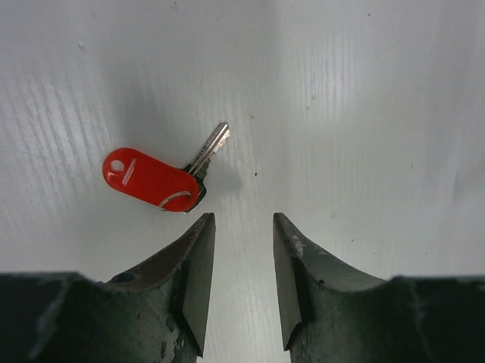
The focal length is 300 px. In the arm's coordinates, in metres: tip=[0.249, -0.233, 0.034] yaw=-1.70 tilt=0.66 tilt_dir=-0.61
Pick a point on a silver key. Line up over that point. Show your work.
Silver key: pixel (198, 168)
Going straight down, the gripper lands at: (228, 203)
Gap right in the image ≈ -0.017 m
Gap up in the image ≈ 0.022 m
Image right, in the arm's axes = (cos(yaw), sin(yaw)) = (cos(-1.70), sin(-1.70)) = (-0.129, -0.992)
Image up, in the arm's axes = (-sin(yaw), cos(yaw)) = (0.992, -0.129)
Move = gap right × image right + gap up × image up = -0.017 × (-0.129, -0.992) + 0.022 × (0.992, -0.129) = (0.024, 0.014) m
Goal = tip + move = (0.249, -0.233) + (0.024, 0.014) = (0.273, -0.219) m
Distance to move = √(0.024² + 0.014²) = 0.028 m
Lined up to begin with (within 0.02 m)? 0.028 ≥ 0.02, so no
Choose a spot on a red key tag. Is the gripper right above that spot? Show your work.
Red key tag: pixel (133, 173)
Going straight down, the gripper lands at: (228, 203)
Gap right in the image ≈ -0.048 m
Gap up in the image ≈ 0.024 m
Image right, in the arm's axes = (cos(yaw), sin(yaw)) = (cos(-1.70), sin(-1.70)) = (-0.129, -0.992)
Image up, in the arm's axes = (-sin(yaw), cos(yaw)) = (0.992, -0.129)
Move = gap right × image right + gap up × image up = -0.048 × (-0.129, -0.992) + 0.024 × (0.992, -0.129) = (0.030, 0.045) m
Goal = tip + move = (0.249, -0.233) + (0.030, 0.045) = (0.279, -0.188) m
Distance to move = √(0.030² + 0.045²) = 0.054 m
Lined up (within 0.02 m)? 0.054 ≥ 0.02, so no
